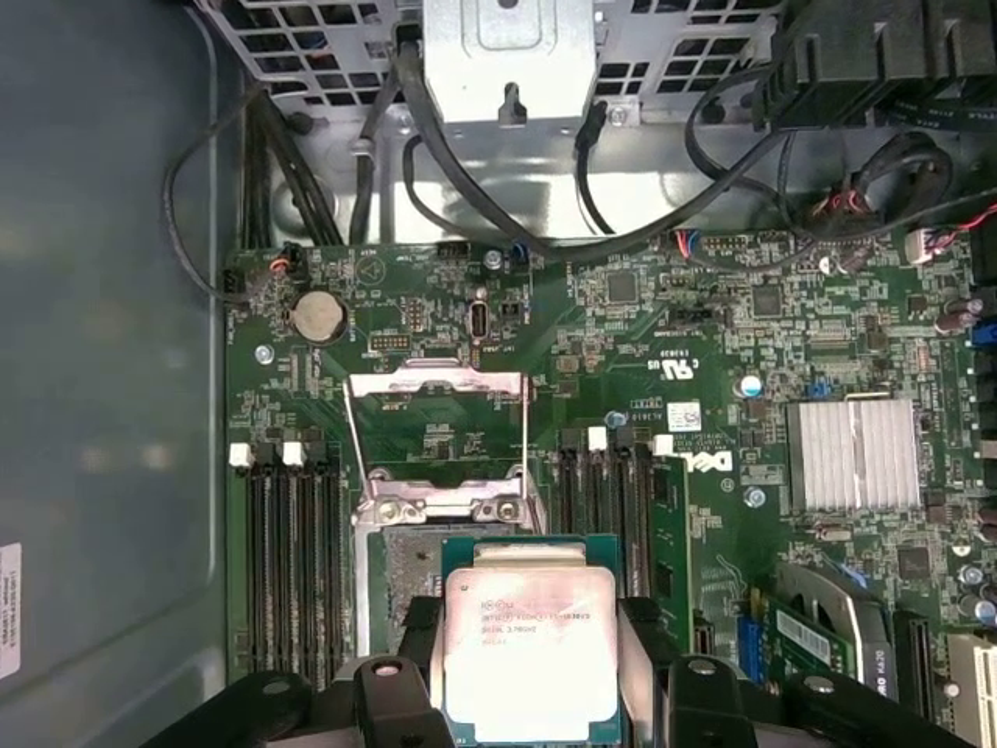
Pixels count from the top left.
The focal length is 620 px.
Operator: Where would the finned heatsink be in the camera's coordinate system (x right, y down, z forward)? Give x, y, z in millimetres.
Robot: (137, 27, 232)
